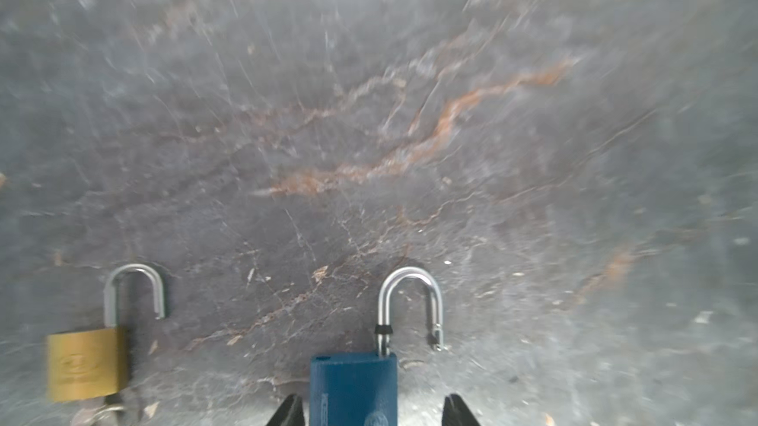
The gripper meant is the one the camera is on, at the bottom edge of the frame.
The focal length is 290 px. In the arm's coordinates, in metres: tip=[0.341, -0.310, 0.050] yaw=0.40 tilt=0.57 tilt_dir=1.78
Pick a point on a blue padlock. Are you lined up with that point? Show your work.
Blue padlock: at (355, 378)
Spot straight below the gripper: (360, 385)
Offset right in the image ≈ -0.002 m
Offset up in the image ≈ 0.003 m
Image right, in the arm's axes = (cos(yaw), sin(yaw)) = (cos(0.40), sin(0.40)) = (0.921, 0.389)
Image up, in the arm's axes = (-sin(yaw), cos(yaw)) = (-0.389, 0.921)
Move = offset right · image right + offset up · image up = -0.002 · (0.921, 0.389) + 0.003 · (-0.389, 0.921) = (-0.003, 0.002) m
Goal = tip + move = (0.341, -0.310) + (-0.003, 0.002) = (0.338, -0.308) m
Length of the move = √((-0.003)² + 0.002²) = 0.004 m
Lined up (within 0.02 m)? 0.004 < 0.02, so yes
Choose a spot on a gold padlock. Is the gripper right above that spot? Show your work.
Gold padlock: at (87, 356)
Spot straight below the gripper: (360, 385)
Offset right in the image ≈ -0.107 m
Offset up in the image ≈ 0.013 m
Image right, in the arm's axes = (cos(yaw), sin(yaw)) = (cos(0.40), sin(0.40)) = (0.921, 0.389)
Image up, in the arm's axes = (-sin(yaw), cos(yaw)) = (-0.389, 0.921)
Move = offset right · image right + offset up · image up = -0.107 · (0.921, 0.389) + 0.013 · (-0.389, 0.921) = (-0.104, -0.030) m
Goal = tip + move = (0.341, -0.310) + (-0.104, -0.030) = (0.237, -0.340) m
Length of the move = √((-0.104)² + (-0.030)²) = 0.108 m
Lined up (within 0.02 m)? 0.108 ≥ 0.02, so no
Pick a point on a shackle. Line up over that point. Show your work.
Shackle: at (409, 271)
Spot straight below the gripper: (360, 385)
Offset right in the image ≈ 0.024 m
Offset up in the image ≈ 0.044 m
Image right, in the arm's axes = (cos(yaw), sin(yaw)) = (cos(0.40), sin(0.40)) = (0.921, 0.389)
Image up, in the arm's axes = (-sin(yaw), cos(yaw)) = (-0.389, 0.921)
Move = offset right · image right + offset up · image up = 0.024 · (0.921, 0.389) + 0.044 · (-0.389, 0.921) = (0.005, 0.050) m
Goal = tip + move = (0.341, -0.310) + (0.005, 0.050) = (0.346, -0.260) m
Length of the move = √(0.005² + 0.050²) = 0.050 m
Lined up already (within 0.02 m)? 0.050 ≥ 0.02, so no
